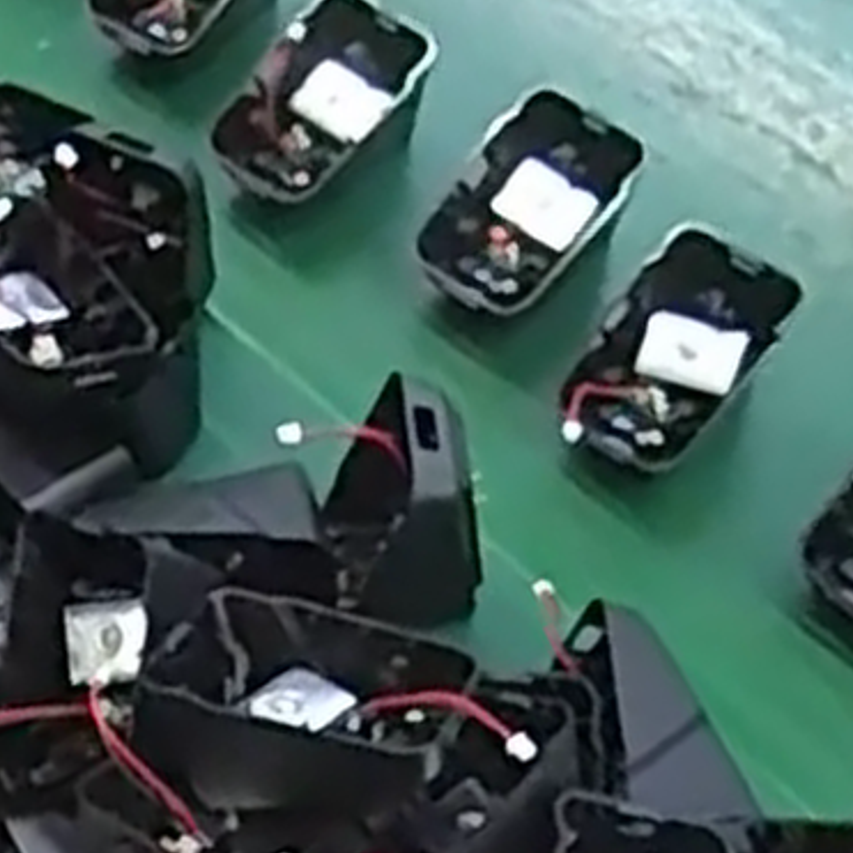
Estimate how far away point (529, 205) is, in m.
0.51
